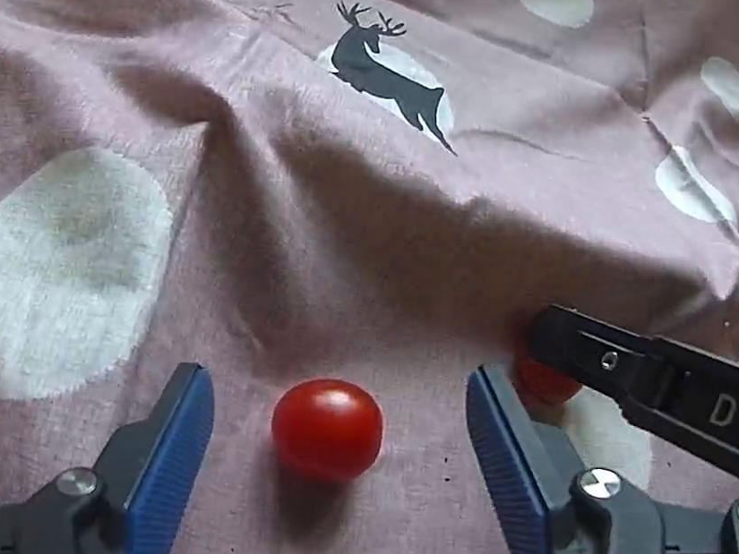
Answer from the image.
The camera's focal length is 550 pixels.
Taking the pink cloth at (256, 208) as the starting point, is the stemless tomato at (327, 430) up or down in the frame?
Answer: Down.
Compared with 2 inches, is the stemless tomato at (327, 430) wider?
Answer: No.
